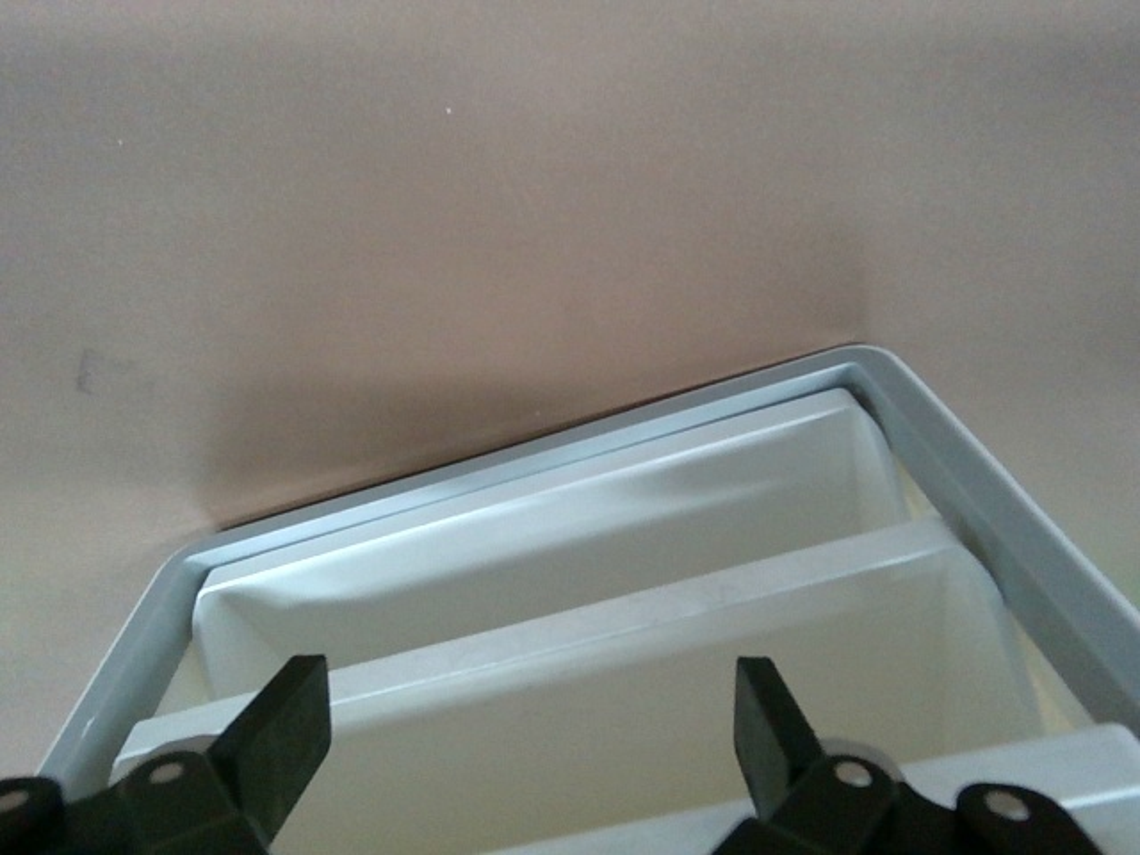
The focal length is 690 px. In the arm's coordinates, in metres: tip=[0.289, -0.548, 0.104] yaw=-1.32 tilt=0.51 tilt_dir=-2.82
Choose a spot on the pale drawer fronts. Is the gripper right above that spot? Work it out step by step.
Pale drawer fronts: pixel (588, 615)
Where the gripper would land: (533, 442)
Error right in the image ≈ 0.016 m
Error up in the image ≈ -0.007 m
Image right, in the arm's axes = (cos(yaw), sin(yaw)) = (cos(-1.32), sin(-1.32)) = (0.248, -0.969)
Image up, in the arm's axes = (-sin(yaw), cos(yaw)) = (0.969, 0.248)
Move = error right · image right + error up · image up = 0.016 · (0.248, -0.969) + (-0.007) · (0.969, 0.248) = (-0.003, -0.017) m
New position = tip + move = (0.289, -0.548) + (-0.003, -0.017) = (0.286, -0.565) m
Length of the move = √((-0.003)² + (-0.017)²) = 0.017 m
Lined up (within 0.02 m)? 0.017 < 0.02, so yes
